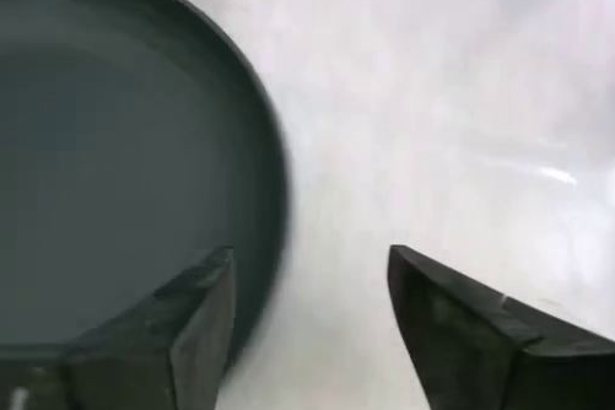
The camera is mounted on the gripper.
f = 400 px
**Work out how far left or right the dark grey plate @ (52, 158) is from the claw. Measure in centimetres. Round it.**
It's 10 cm to the left.

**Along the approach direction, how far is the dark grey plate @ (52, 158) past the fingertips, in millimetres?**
Estimated 54 mm.

